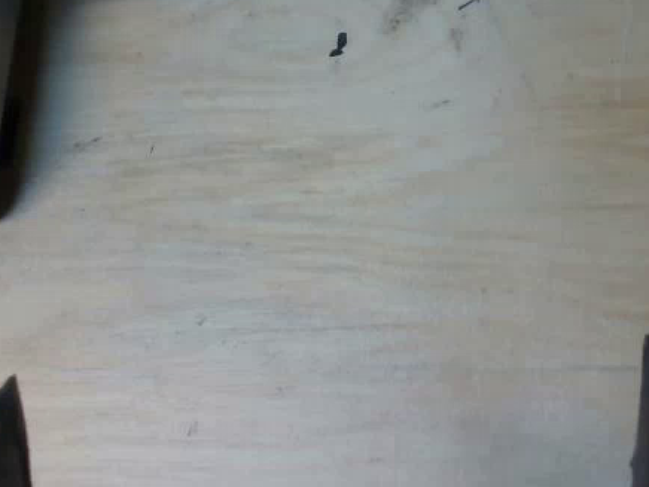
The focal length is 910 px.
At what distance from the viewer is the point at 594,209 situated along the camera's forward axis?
1.034 feet

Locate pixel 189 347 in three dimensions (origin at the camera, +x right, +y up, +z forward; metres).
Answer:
(-0.046, -0.035, 0.309)

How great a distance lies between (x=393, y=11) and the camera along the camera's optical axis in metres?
0.373

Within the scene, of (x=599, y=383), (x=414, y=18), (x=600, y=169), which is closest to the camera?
(x=599, y=383)

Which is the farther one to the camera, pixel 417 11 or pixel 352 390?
pixel 417 11

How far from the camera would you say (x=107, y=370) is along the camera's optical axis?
30.9 centimetres

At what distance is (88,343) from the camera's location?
31.4 centimetres

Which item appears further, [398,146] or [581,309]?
[398,146]

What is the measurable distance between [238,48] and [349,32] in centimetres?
4.6

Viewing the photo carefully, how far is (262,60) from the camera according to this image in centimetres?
36.9

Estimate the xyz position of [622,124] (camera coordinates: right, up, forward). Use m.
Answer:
(0.108, 0.043, 0.331)

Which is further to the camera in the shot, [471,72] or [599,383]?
[471,72]

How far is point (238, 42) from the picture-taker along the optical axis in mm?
376

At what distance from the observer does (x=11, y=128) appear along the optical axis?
1.211 feet

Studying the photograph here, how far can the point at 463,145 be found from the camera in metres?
0.336

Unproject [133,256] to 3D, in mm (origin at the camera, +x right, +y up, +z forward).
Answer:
(-70, -5, 330)

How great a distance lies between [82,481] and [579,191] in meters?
0.192

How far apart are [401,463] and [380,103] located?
0.460ft

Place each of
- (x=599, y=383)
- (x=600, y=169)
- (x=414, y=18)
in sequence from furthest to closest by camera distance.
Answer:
(x=414, y=18)
(x=600, y=169)
(x=599, y=383)

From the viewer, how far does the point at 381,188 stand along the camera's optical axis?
1.086ft

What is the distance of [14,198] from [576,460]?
8.83 inches

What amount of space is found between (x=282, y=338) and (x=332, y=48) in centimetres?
12.9

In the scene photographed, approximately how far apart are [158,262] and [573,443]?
15.3cm
